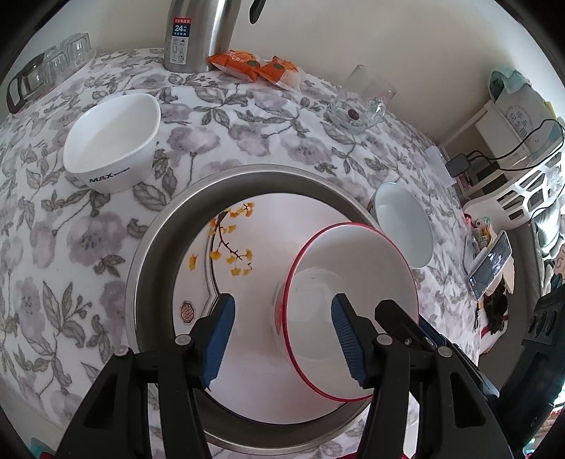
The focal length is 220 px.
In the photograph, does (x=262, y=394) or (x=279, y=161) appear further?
(x=279, y=161)

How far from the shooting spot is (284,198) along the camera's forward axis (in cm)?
17.4

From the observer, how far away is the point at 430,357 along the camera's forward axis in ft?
0.210

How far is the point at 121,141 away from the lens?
19.6 centimetres

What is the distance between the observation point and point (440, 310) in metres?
0.279

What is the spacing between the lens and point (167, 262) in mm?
127

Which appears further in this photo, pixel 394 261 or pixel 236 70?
pixel 236 70

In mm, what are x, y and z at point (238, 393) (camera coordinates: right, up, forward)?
(-28, -99, 115)

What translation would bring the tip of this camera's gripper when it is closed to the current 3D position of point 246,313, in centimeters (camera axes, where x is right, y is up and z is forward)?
(-2.6, -1.8, 2.3)

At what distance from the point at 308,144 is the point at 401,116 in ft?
1.439

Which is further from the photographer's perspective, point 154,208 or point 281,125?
point 281,125

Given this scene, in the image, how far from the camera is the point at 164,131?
0.222m

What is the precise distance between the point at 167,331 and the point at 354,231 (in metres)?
0.140

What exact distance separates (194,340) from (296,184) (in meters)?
0.147

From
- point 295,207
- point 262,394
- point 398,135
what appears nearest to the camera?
point 262,394

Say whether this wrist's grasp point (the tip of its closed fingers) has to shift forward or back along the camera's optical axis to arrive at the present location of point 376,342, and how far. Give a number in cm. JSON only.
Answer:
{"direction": "back", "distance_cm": 5.9}

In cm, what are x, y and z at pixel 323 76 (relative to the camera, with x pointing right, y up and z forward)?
(10.4, 41.5, 41.5)

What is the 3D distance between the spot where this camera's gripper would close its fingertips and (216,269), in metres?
0.056

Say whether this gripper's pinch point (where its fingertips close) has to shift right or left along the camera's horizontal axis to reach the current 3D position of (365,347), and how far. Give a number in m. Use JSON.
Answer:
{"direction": "right", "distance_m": 0.033}

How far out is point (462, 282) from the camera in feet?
1.059

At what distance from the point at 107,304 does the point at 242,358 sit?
13.6 centimetres

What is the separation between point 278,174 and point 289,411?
0.606 ft

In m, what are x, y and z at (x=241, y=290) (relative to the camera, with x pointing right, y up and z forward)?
(-0.031, -0.036, 0.160)

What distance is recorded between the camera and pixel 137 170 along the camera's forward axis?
0.168 m

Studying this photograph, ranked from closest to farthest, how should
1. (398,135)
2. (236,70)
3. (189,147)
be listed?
(189,147)
(236,70)
(398,135)

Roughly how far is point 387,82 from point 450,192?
34.1 centimetres

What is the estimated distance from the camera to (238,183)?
0.527ft
